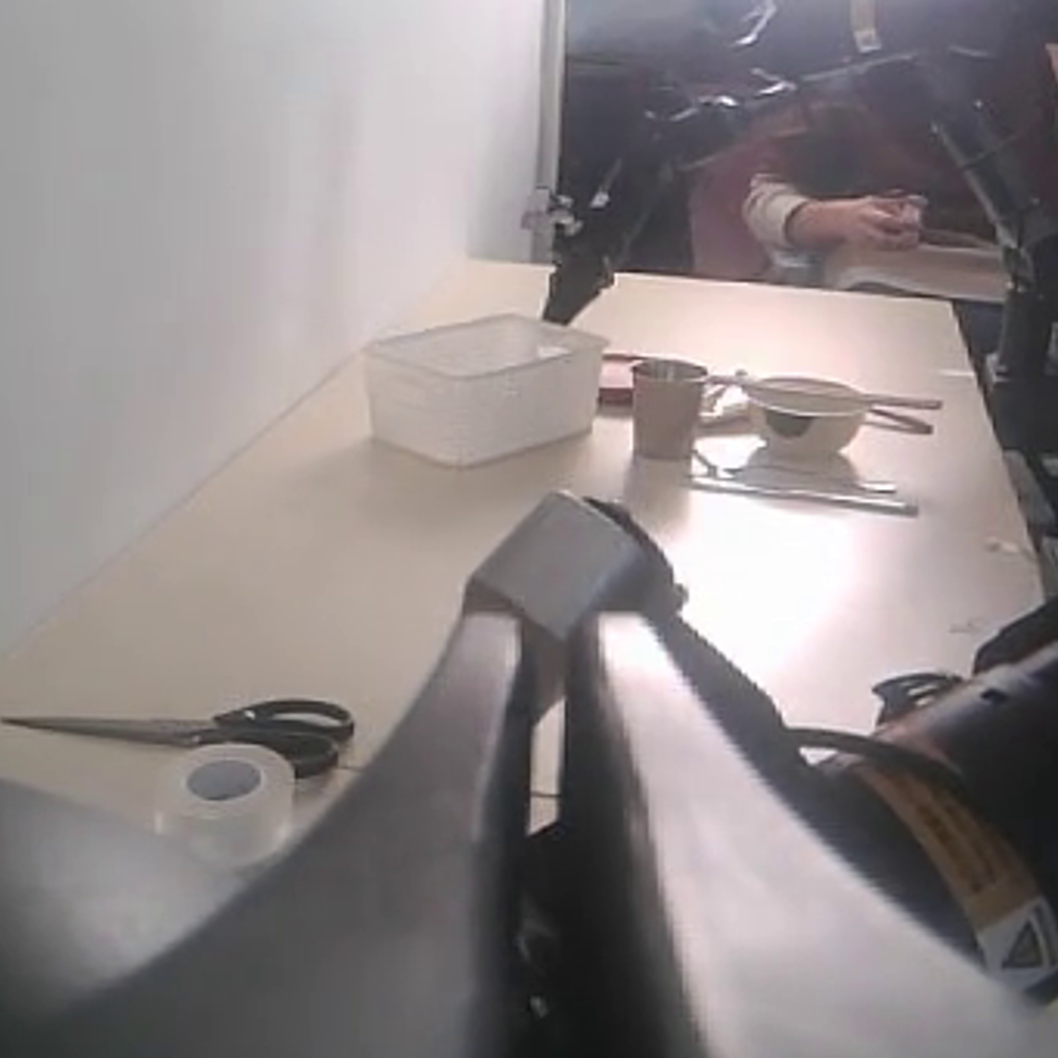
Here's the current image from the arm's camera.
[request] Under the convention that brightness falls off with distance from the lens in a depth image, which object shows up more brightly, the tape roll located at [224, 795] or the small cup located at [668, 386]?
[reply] the tape roll
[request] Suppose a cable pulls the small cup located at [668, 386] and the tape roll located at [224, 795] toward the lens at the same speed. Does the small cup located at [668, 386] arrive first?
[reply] no
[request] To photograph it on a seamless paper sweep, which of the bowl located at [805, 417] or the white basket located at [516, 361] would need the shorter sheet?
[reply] the bowl
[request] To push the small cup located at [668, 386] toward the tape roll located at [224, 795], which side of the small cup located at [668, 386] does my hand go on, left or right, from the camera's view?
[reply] right
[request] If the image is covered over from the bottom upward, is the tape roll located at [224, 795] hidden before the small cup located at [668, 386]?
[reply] yes
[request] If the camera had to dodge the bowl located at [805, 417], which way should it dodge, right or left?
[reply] left
